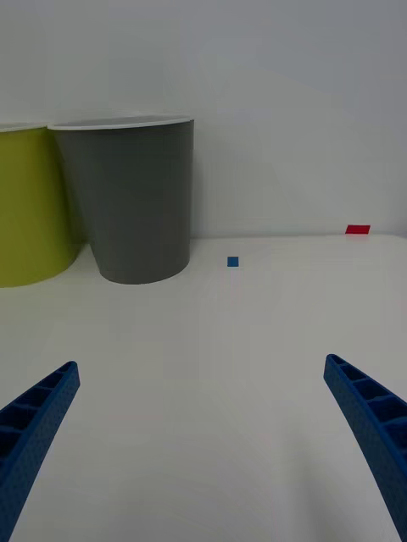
the spot at pixel (86, 326) → the spot at pixel (264, 1) length (cm): 53
the spot at pixel (41, 230) distance to camera (cm): 51
the spot at pixel (98, 308) camera depth (cm): 46
viewer distance to the spot at pixel (264, 1) (cm): 48
